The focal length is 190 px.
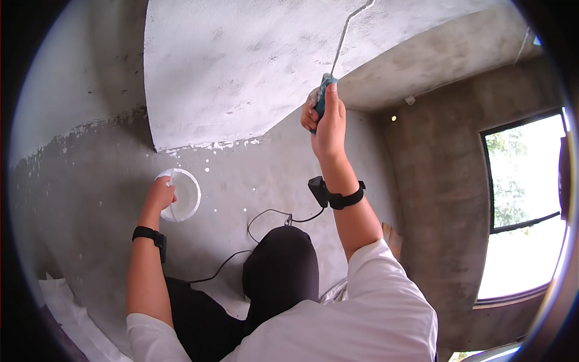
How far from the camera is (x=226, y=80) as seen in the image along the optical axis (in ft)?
1.166

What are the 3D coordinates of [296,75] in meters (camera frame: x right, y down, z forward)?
(0.015, -0.259, 0.414)

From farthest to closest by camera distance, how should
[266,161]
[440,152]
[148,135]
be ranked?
[440,152] > [266,161] > [148,135]

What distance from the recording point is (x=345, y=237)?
38.4 centimetres

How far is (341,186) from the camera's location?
1.085 ft

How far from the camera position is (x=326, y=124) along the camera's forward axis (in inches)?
10.70

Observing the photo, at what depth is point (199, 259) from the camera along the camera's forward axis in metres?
0.624

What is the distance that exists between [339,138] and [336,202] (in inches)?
5.08

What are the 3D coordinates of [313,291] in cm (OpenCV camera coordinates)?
(6.3, 30.2, 43.2)

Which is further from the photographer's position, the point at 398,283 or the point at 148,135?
the point at 148,135

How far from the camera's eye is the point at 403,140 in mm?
1488

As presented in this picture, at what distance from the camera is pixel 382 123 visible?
64.00 inches

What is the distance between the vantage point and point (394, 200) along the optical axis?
1592mm

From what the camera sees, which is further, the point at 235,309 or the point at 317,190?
the point at 235,309

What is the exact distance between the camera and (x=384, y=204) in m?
1.446

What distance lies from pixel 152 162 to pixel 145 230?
429mm

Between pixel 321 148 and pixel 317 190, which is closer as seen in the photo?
pixel 321 148

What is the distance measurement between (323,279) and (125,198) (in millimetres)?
1071

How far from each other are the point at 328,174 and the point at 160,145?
0.593 meters

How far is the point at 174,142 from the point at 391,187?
1.745 meters

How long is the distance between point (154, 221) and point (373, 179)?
4.688 feet

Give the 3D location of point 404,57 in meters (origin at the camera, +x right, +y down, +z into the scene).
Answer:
(0.568, -0.604, 0.638)

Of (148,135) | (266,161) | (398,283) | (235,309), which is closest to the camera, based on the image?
(398,283)
